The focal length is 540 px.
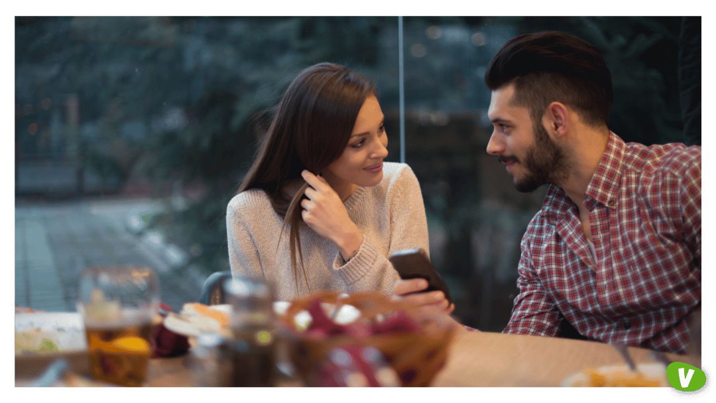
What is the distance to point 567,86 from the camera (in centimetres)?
114

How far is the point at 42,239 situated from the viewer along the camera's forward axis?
110 cm

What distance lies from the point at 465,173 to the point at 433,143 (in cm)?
17

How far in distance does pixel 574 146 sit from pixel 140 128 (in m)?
1.15

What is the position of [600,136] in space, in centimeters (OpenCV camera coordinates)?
(51, -14, 115)

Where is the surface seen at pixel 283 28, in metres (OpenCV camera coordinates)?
(-0.24, -0.57, 1.78)

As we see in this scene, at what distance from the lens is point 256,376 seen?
82 centimetres

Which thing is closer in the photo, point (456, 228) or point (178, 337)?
point (178, 337)

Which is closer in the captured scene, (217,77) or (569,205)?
(569,205)

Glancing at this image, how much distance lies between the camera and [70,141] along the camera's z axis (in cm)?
122

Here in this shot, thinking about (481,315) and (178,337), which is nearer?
(178,337)

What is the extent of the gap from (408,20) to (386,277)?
102 centimetres

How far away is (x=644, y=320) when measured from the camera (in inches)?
41.6

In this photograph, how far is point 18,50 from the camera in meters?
1.03

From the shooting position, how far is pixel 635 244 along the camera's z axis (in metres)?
1.06

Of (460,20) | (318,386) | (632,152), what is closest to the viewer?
(318,386)

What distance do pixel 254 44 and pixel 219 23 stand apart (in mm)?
124

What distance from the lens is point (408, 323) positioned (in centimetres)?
70

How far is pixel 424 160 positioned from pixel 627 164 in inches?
37.6

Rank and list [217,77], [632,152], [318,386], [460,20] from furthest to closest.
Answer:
[217,77] → [460,20] → [632,152] → [318,386]

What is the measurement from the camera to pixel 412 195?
4.37 ft

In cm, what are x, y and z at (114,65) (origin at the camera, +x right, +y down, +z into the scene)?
(-65, -36, 144)

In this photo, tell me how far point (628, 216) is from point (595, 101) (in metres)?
0.25
